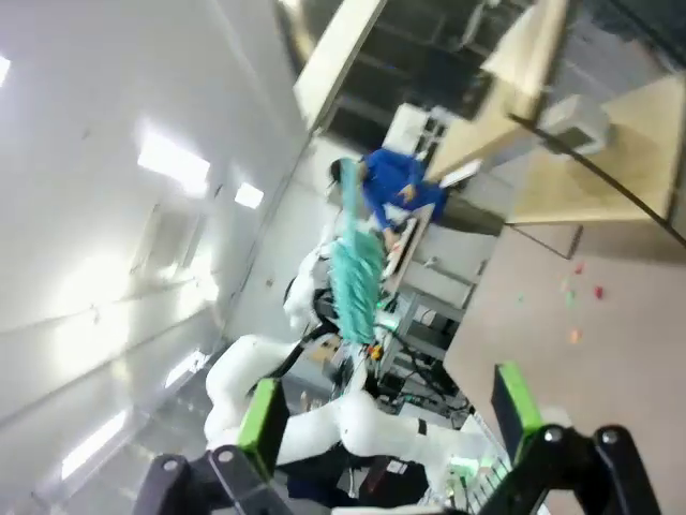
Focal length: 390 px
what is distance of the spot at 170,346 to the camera Approx. 160.8 inches
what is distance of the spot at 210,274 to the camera Approx. 174.9 inches
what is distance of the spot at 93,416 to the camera Approx. 108.2 inches
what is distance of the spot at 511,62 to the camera Approx. 14.6 inches
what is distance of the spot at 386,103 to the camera Approx. 229.5 inches
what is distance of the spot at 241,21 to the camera Approx. 91.7 inches
